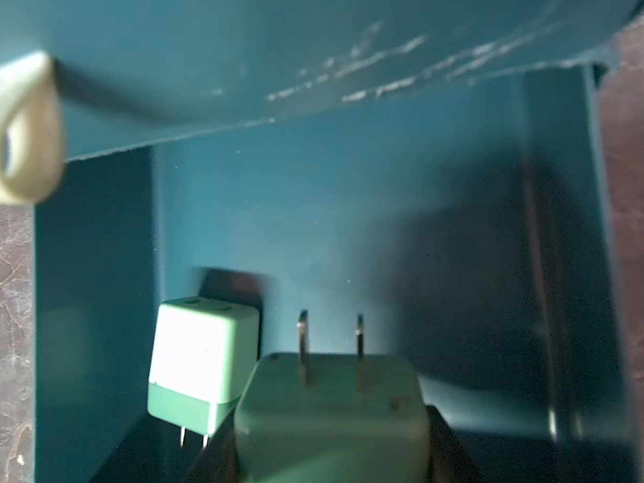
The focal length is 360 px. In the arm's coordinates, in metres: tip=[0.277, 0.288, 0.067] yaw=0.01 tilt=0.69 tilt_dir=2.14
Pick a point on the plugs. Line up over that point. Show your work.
Plugs: at (330, 437)
Spot straight below the gripper: (331, 430)
Error right in the picture ≈ 0.010 m
Error up in the picture ≈ 0.010 m
Picture right, in the arm's axes = (cos(yaw), sin(yaw)) = (cos(0.01), sin(0.01)) = (1.000, 0.010)
Picture up, in the arm's axes = (-sin(yaw), cos(yaw)) = (-0.010, 1.000)
Move = error right * picture right + error up * picture up = 0.010 * (1.000, 0.010) + 0.010 * (-0.010, 1.000) = (0.010, 0.010) m
New position = tip + move = (0.277, 0.288) + (0.010, 0.010) = (0.287, 0.298) m
Length of the move = sqrt(0.010^2 + 0.010^2) = 0.014 m
Lined up before moving (within 0.02 m)? 0.014 < 0.02, so yes
